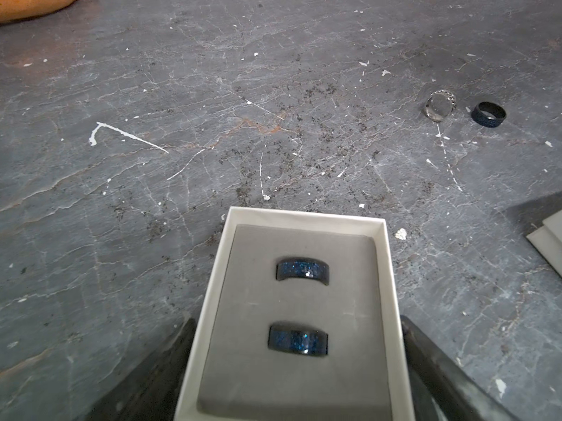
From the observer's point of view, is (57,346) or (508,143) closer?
(57,346)

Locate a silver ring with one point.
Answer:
(440, 105)

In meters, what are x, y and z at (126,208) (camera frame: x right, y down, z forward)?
(-0.093, -0.001, 0.150)

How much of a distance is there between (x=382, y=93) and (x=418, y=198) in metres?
0.112

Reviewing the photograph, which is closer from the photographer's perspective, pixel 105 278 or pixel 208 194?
pixel 105 278

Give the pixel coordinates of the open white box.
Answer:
(305,215)

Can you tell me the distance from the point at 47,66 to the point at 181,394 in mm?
307

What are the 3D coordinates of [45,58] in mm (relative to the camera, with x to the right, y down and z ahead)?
(-231, -141, 241)

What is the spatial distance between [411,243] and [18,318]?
7.88 inches

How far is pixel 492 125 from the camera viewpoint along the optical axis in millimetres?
184

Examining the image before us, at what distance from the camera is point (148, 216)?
147 mm

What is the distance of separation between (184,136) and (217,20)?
20.0 cm

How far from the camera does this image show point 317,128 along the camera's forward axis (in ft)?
0.609

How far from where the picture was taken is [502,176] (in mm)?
158

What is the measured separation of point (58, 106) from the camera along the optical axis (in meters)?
0.202

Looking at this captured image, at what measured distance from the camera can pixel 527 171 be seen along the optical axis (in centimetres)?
16.0

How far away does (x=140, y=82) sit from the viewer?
0.221m

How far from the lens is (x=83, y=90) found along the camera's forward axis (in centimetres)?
21.4

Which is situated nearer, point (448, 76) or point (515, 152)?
point (515, 152)
